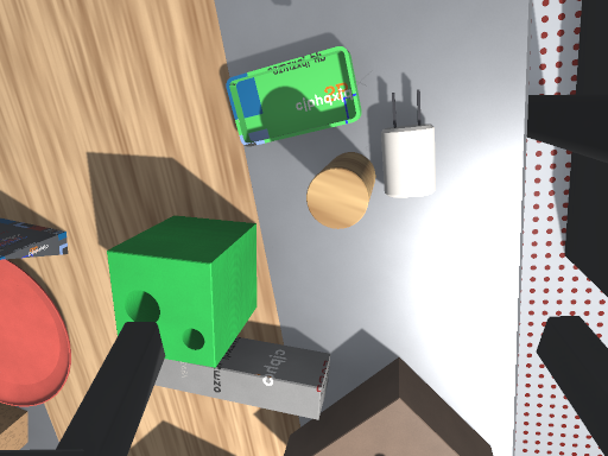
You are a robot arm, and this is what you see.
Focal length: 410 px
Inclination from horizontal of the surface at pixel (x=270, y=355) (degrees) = 90
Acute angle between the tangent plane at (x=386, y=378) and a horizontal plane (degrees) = 90
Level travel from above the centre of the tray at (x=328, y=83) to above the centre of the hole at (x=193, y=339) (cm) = 12.8
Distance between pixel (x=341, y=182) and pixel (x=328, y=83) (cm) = 7.4
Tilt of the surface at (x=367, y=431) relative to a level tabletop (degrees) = 0
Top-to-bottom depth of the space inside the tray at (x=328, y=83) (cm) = 1.0
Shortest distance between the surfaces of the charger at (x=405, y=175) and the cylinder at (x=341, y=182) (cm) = 0.5
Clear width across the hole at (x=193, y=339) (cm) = 1.3
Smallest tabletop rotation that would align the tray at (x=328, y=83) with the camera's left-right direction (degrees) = 14
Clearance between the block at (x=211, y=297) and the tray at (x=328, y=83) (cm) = 5.1
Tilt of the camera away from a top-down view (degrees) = 22
